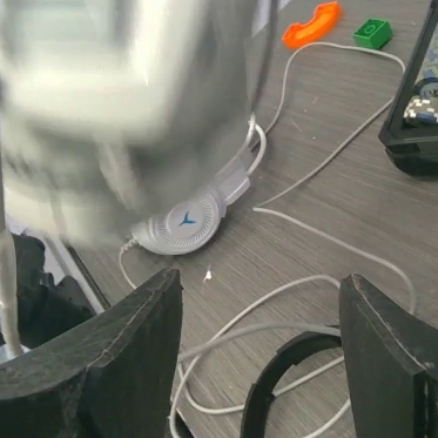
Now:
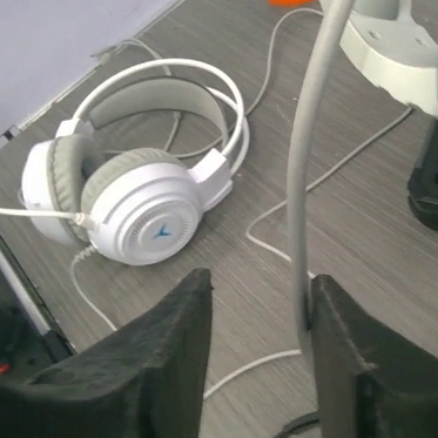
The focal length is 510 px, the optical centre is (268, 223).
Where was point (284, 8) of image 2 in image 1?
[297, 48]
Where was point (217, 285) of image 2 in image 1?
[239, 263]
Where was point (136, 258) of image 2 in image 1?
[169, 248]
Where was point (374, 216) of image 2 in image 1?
[368, 181]
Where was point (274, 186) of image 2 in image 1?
[286, 178]
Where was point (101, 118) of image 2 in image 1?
hidden
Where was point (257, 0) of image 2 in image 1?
[278, 49]
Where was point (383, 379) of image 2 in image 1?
on the gripper
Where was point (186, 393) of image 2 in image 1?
on the gripper
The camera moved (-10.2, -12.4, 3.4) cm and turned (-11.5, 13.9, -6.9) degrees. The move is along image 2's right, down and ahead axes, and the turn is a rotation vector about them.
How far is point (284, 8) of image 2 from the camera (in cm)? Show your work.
In image 1: (297, 48)
Lens distortion: small
Without the rotation = (297, 48) rotated by (11.5, -13.9, 6.9) degrees = (199, -82)
Shift in y = -82 - 8 = -90 px
Pixels from centre = -82 - 223 = -305 px
Depth = (focal length · move down - pixels from centre · move ahead) / shift = (510 · (-12.4) - (-305) · 3.4) / (-90) = (-6324 - (-1037)) / (-90) = -5287 / (-90) = 58.7 cm
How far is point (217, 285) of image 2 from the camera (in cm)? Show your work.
In image 1: (239, 263)
Lens distortion: small
Without the rotation = (239, 263) rotated by (11.5, -13.9, 6.9) degrees = (111, 148)
Shift in y = 148 - 285 = -137 px
Pixels from centre = 148 - 223 = -75 px
Depth = (focal length · move down - pixels from centre · move ahead) / shift = (510 · (-12.4) - (-75) · 3.4) / (-137) = (-6324 - (-255)) / (-137) = -6069 / (-137) = 44.3 cm
